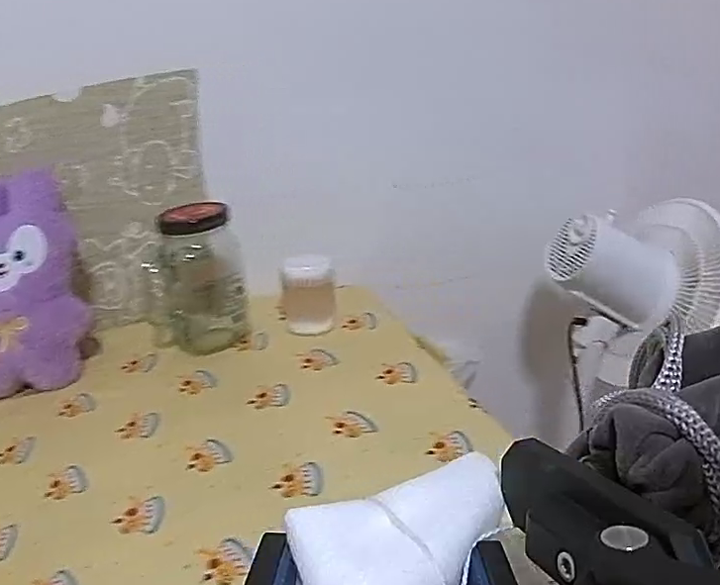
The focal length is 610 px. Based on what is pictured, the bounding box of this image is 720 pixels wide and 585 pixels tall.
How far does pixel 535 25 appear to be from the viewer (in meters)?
0.736

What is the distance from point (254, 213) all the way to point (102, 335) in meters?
0.225

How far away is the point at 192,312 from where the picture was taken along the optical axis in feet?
1.955

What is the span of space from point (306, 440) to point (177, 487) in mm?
107

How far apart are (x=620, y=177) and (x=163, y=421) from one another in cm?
74.0

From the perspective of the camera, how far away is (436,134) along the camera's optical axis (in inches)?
29.39

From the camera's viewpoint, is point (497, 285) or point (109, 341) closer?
point (109, 341)

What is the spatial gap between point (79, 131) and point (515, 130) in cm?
53.8

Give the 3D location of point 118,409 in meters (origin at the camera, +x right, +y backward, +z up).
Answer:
(-0.221, -0.518, -0.100)

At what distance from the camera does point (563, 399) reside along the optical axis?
100.0 cm

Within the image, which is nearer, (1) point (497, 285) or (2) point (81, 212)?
(2) point (81, 212)

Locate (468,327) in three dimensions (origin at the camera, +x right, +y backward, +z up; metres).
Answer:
(0.156, -0.869, -0.048)

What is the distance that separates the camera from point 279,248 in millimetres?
727

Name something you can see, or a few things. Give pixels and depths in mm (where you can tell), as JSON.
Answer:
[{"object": "glass jar", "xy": [199, 282]}, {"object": "purple plush toy", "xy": [19, 297], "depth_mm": 528}]

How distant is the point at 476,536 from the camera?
10.7 centimetres

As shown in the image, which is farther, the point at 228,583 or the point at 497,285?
the point at 497,285

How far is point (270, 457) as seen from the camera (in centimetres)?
44.9

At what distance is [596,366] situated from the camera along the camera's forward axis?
76.2 centimetres
